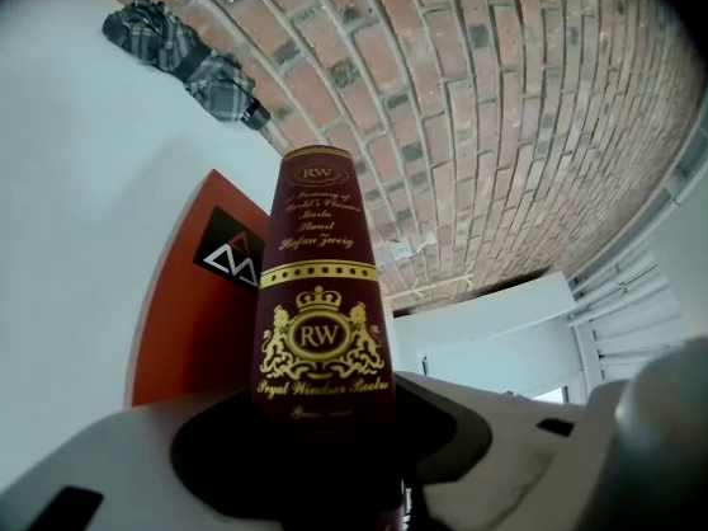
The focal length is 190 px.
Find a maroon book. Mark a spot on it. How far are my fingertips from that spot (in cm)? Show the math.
Where the fingertips would meet: at (345, 370), depth ≈ 11.0 cm
Maroon book: at (322, 362), depth ≈ 8.4 cm
Ahead = object depth - fingertip depth = 8.4 - 11.0 = -2.6 cm
Right of the fingertips ≈ -1.2 cm
Down from the fingertips ≈ -1.6 cm
Distance = √(ahead² + right² + down²) = √((-2.6)² + (-1.2)² + (-1.6)²) = 3.3 cm
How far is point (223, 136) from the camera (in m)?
0.192
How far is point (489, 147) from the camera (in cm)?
30.4
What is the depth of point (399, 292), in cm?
68.7
